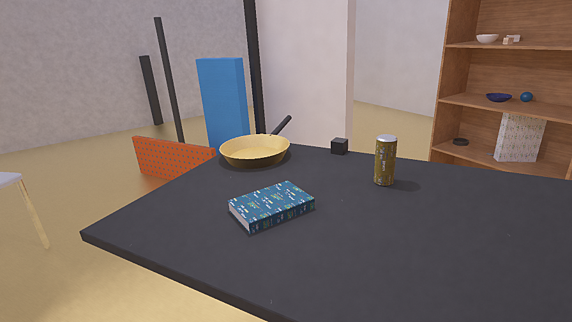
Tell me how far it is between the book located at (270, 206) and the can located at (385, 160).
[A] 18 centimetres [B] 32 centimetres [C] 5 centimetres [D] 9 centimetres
[B] 32 centimetres
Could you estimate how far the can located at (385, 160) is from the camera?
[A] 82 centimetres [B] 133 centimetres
[A] 82 centimetres
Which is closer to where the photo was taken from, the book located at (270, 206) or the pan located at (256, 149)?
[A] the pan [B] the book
[B] the book
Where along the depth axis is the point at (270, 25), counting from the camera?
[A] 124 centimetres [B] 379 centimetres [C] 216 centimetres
[C] 216 centimetres
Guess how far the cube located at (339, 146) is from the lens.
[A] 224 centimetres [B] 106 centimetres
[B] 106 centimetres
